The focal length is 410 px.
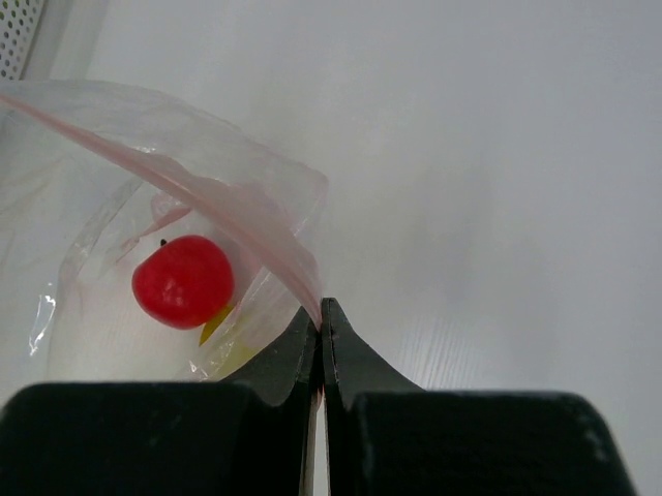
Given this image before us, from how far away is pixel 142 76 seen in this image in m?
0.419

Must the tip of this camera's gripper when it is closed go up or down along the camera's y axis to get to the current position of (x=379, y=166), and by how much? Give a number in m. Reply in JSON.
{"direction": "up", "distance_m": 0.103}

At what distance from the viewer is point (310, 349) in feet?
0.317

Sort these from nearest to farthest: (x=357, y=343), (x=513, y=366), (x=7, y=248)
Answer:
(x=357, y=343), (x=513, y=366), (x=7, y=248)

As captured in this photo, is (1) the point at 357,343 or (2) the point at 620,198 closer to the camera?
(1) the point at 357,343

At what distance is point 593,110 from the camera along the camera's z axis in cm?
40.1

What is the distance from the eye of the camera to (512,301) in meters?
0.375

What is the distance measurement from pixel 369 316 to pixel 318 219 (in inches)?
4.09

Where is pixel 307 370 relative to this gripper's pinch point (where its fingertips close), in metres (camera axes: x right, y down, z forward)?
(-0.001, 0.005, -0.064)

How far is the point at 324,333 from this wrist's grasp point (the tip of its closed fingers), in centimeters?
4.1

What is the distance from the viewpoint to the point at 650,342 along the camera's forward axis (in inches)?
14.42

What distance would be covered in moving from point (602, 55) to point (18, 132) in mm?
605

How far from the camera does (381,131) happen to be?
1.321 feet

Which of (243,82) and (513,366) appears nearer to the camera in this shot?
(513,366)

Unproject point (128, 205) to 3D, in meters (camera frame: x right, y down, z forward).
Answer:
(-0.196, -0.045, 0.390)

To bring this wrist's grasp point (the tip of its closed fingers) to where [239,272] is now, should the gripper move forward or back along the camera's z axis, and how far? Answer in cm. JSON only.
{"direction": "forward", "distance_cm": 21.5}

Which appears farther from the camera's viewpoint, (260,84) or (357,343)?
(260,84)

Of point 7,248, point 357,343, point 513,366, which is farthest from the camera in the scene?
point 7,248

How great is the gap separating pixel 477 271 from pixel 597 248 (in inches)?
4.60

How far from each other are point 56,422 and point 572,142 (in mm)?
464

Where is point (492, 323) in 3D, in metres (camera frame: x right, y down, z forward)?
(0.149, 0.067, 0.373)

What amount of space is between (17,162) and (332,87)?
0.330m

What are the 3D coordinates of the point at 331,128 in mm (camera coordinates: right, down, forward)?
(1, -123, 404)

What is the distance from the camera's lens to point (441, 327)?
373mm

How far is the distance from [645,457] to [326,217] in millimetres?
355

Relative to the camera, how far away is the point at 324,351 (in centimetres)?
9.8

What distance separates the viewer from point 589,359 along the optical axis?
0.366m
